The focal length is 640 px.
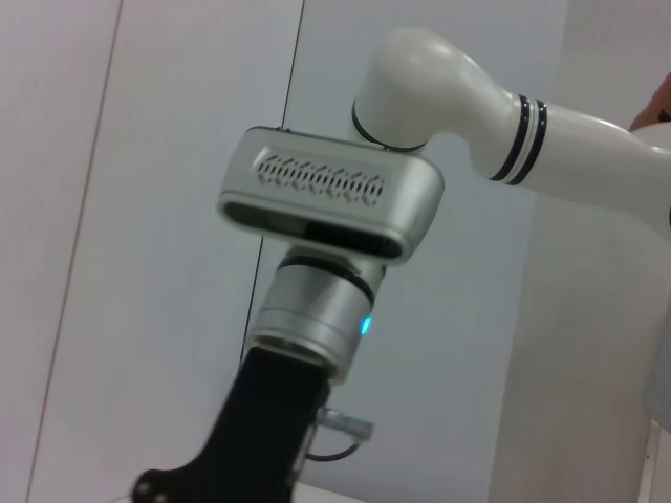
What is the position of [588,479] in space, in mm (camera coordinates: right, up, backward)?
(596, -517, -1480)

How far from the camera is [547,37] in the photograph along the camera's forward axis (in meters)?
0.89

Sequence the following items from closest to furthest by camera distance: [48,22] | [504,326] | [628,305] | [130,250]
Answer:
[48,22], [130,250], [504,326], [628,305]

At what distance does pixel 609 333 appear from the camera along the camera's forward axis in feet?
4.92

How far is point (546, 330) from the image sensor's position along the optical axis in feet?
4.96

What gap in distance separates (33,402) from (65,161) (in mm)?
215

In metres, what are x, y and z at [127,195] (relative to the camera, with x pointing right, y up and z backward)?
(-0.205, 0.060, -0.653)

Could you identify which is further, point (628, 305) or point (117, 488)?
point (628, 305)

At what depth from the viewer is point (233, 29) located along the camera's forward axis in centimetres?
79.9

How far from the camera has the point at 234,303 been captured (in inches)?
35.63

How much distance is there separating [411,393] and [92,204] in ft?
1.68

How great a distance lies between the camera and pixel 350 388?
3.007 feet

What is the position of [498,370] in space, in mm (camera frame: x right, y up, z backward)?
(234, -160, -884)

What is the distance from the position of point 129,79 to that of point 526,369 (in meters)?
1.18

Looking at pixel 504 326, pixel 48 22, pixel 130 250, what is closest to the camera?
pixel 48 22

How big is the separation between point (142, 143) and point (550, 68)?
563 millimetres

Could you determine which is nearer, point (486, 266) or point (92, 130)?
point (92, 130)

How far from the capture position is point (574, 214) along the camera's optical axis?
1.54 metres

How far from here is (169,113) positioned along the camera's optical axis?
2.292 feet

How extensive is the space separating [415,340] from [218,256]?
0.30 metres

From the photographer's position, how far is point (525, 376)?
1.50 meters

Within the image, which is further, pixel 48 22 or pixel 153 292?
pixel 153 292

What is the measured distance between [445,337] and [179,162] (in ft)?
1.42
